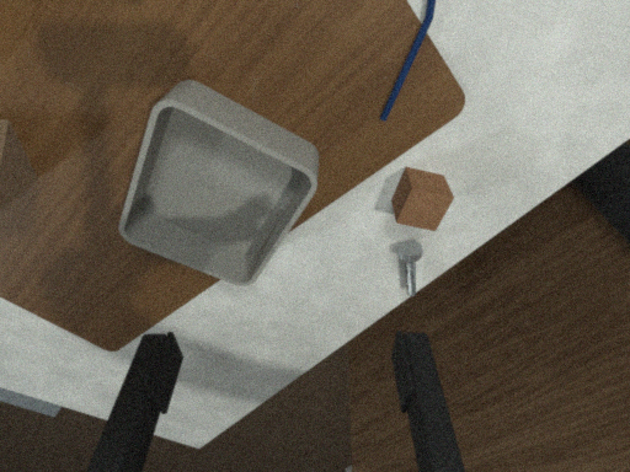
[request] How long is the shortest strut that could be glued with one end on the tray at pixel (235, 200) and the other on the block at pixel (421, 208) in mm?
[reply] 59 millimeters
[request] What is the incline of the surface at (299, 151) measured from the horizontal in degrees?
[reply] 90 degrees
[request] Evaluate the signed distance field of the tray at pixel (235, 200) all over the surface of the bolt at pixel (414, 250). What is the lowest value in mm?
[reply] 88 millimeters
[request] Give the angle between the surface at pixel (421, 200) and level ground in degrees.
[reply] 0 degrees
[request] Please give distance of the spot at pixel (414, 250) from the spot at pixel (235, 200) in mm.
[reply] 140 millimeters
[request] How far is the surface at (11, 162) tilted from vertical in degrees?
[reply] 0 degrees
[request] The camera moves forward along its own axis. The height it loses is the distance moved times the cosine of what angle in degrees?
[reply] 39 degrees
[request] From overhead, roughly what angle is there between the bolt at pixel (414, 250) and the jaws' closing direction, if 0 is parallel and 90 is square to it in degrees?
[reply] 80 degrees
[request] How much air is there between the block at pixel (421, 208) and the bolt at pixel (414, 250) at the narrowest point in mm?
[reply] 30 millimeters
